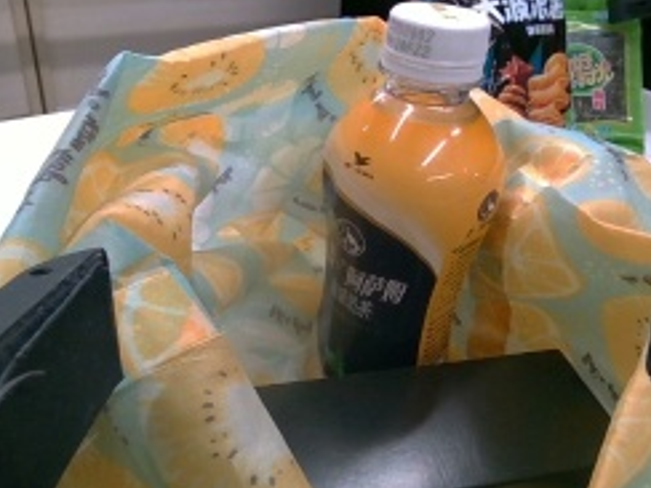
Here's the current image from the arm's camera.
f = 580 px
A robot must accept the correct claim about distance to the camera. Which does it accept: the green packet at x=601, y=44 is nearer or the orange drink bottle at x=414, y=153 is nearer? -> the orange drink bottle is nearer
If the green packet at x=601, y=44 were perfectly sharp in this shot, would any blur on the orange drink bottle at x=414, y=153 come from it being in front of the focus or behind the focus? -> in front of the focus
Does nudging the green packet at x=601, y=44 on its right side, as the camera sees it, move it closer or farther, relative to the orange drink bottle at x=414, y=153? -> closer
If the orange drink bottle at x=414, y=153 started tipping sideways toward the green packet at x=601, y=44, which side of the orange drink bottle at x=414, y=153, right or left as the camera sees it, would need a brace? -> right
